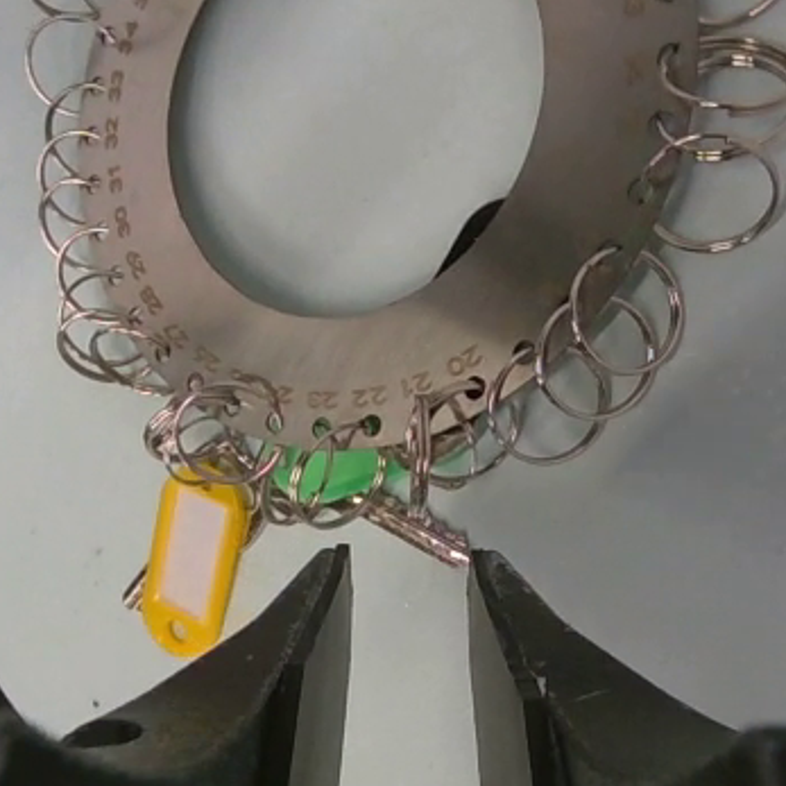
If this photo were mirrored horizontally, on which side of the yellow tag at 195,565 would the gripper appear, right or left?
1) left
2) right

1

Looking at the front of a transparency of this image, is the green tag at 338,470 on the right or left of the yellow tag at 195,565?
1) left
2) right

2

